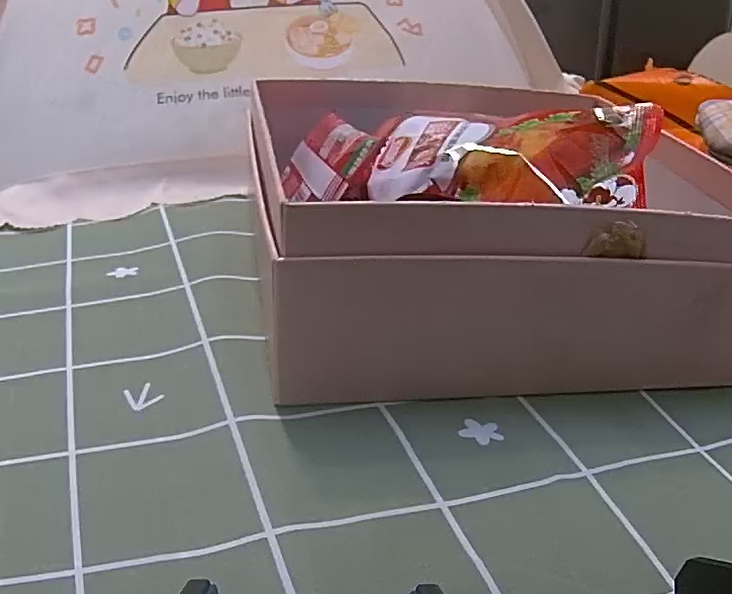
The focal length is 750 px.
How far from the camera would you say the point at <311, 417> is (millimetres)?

233

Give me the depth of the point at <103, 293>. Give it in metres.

0.31

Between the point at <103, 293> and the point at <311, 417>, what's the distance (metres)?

0.13

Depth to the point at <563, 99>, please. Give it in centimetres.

41

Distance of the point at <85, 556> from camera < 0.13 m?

nope

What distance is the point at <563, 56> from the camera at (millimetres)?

1959

